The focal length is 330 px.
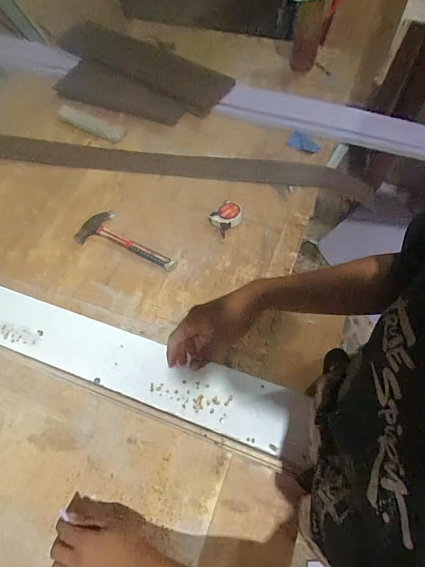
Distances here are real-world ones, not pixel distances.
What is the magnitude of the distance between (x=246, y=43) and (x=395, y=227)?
95.3 centimetres

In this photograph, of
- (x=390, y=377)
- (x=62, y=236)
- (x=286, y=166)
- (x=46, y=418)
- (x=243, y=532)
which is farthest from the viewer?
(x=286, y=166)

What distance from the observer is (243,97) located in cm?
104.5

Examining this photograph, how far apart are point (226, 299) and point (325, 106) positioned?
0.813m

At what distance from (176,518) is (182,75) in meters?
1.134

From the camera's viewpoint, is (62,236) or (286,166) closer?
(62,236)

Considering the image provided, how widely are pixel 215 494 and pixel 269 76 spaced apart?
1.251 metres

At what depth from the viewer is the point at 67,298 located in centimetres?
78.3

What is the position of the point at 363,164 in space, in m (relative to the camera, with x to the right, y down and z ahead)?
(0.579, -0.457, 1.275)

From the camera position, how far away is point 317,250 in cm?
167.4

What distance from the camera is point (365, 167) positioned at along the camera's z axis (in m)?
1.291

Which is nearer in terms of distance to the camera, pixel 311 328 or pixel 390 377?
pixel 390 377

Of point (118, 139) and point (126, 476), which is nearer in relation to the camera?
point (126, 476)

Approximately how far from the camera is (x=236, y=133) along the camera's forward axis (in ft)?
3.356

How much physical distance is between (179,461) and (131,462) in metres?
0.090

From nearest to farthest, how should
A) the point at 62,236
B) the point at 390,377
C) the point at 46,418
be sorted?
the point at 390,377
the point at 46,418
the point at 62,236

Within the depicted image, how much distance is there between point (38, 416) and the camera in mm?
657

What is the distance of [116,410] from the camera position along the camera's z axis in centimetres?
65.6

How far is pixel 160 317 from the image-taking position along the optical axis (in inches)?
29.36

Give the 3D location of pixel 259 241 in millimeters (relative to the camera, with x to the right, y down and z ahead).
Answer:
(116, -103, 818)

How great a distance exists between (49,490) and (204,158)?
867 mm

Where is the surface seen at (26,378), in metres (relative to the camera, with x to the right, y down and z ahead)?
(-0.390, 0.199, 0.694)

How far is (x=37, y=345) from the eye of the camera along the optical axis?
0.708 meters
